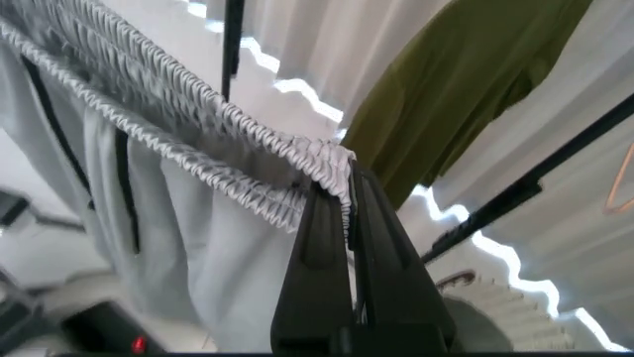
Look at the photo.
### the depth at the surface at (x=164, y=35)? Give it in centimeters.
That's 157.9 centimeters.

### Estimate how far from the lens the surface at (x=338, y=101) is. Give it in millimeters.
Around 1551 millimeters.

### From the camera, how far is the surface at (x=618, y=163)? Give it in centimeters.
It's 95.3 centimeters away.

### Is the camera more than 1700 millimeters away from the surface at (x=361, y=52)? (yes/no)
No

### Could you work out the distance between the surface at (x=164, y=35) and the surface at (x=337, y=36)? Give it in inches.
I'd say 34.5 inches.

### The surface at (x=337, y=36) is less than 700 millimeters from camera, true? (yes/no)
No

